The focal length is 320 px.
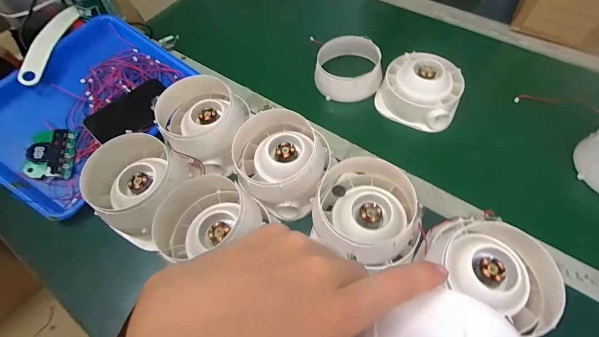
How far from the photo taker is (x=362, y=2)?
3.051ft

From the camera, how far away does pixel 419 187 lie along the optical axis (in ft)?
1.600

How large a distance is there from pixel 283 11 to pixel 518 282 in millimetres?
851

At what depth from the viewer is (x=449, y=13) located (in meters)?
0.690

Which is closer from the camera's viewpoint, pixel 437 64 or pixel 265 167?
pixel 265 167

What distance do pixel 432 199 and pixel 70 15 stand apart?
28.43 inches

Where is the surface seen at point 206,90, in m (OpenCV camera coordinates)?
(-0.154, -0.128, 0.529)

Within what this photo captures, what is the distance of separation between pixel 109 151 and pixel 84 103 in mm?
184

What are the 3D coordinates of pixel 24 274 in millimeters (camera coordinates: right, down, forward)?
(-909, 351, 1057)

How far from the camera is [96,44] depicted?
59.4 centimetres

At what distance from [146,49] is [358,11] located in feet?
2.017

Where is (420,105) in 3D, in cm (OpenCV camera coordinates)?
(20.1, -10.4, 53.2)

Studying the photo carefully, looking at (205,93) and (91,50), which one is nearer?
(205,93)

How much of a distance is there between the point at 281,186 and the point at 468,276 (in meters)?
0.237

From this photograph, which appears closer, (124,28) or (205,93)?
(205,93)

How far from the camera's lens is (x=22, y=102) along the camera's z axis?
535mm

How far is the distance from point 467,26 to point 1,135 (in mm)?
897

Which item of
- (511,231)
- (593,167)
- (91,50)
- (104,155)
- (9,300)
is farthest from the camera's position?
(9,300)

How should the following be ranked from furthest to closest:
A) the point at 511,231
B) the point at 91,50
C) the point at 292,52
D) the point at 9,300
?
the point at 9,300, the point at 292,52, the point at 91,50, the point at 511,231

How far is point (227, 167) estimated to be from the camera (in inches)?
19.90

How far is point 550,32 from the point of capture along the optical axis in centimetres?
61.3

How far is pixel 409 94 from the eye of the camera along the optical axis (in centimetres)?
53.8

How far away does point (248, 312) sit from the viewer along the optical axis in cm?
14.9
